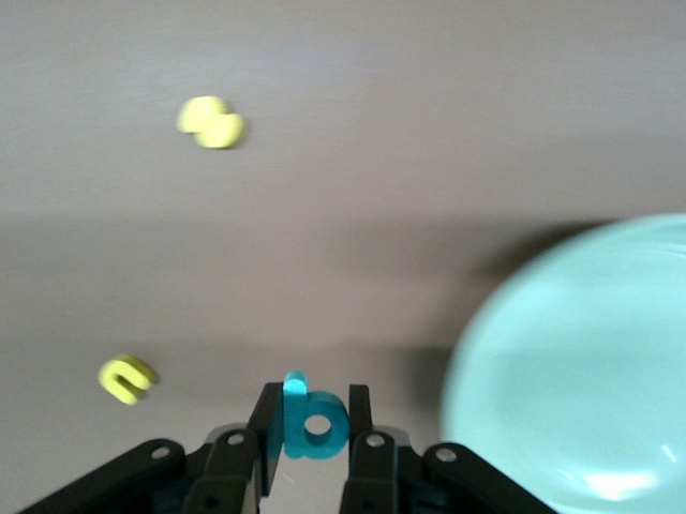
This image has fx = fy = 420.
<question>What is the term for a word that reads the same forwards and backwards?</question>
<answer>A palindrome</answer>
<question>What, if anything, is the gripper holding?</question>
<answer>A blue piece shaped like the letter b</answer>
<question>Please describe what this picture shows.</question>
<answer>A black gripper holds a blue piece shaped like the letter b above a grey surface, with two small yellow pieces on the left and a large, round, pale turquoise dish on the right.</answer>
<question>What depth would a depth sensor at the camera report for the green plate at (579, 365)?</question>
<answer>21.3 centimetres</answer>
<question>Estimate the distance between the camera and point (153, 287).</question>
<answer>22.7 centimetres</answer>
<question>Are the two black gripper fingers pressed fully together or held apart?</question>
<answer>Held apart</answer>
<question>How much distance separates the camera from point (72, 396)?</question>
<answer>24.8 centimetres</answer>
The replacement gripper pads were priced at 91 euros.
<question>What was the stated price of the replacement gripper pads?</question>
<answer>The replacement gripper pads were priced at 91 euros.</answer>
